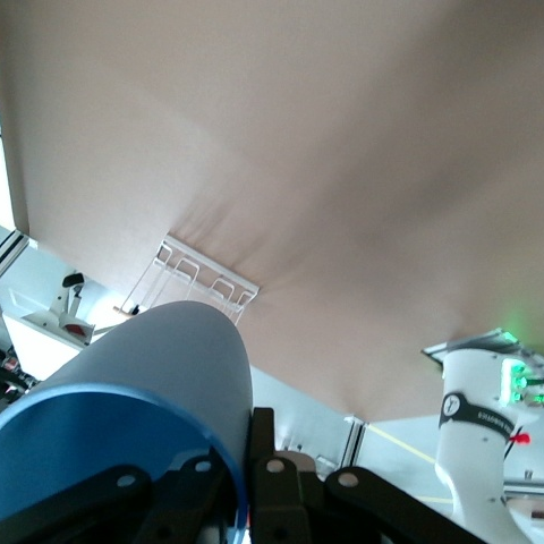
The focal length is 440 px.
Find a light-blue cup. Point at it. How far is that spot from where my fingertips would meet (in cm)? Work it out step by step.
Where the fingertips would meet: at (251, 433), depth ≈ 16.4 cm
Light-blue cup: at (158, 393), depth ≈ 11.5 cm
Forward = object depth - fingertip depth = 11.5 - 16.4 = -4.9 cm
Right of the fingertips ≈ -2.1 cm
Down from the fingertips ≈ -2.8 cm
Distance = √(forward² + right² + down²) = √((-4.9)² + (-2.1)² + (-2.8)²) = 6.0 cm
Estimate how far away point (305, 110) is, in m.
0.548
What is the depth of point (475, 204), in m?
0.573
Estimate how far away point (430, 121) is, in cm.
49.8
